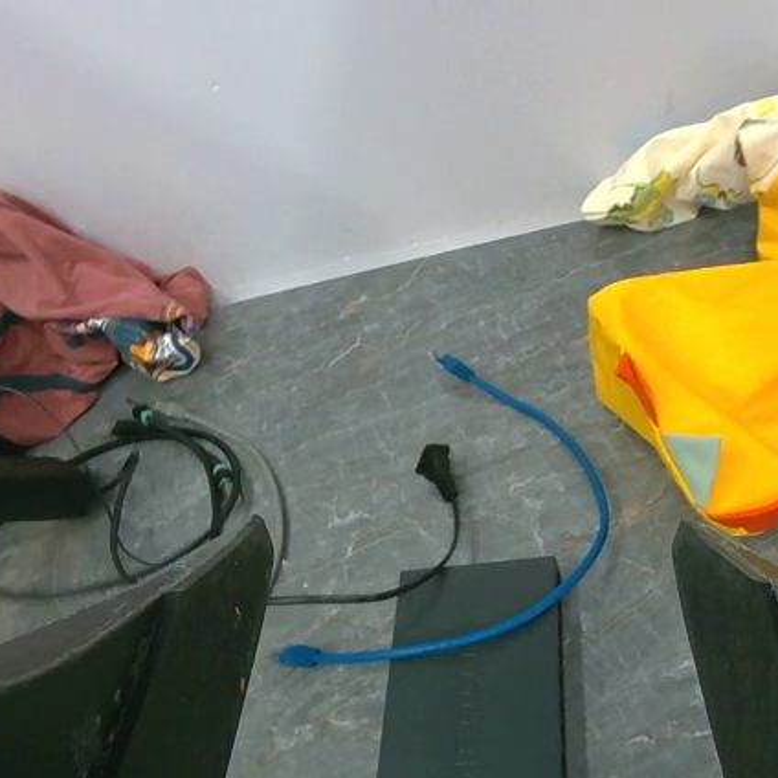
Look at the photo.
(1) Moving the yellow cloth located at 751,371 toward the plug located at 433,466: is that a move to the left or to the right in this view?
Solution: left
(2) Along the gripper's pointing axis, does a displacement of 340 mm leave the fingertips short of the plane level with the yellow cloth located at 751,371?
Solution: no
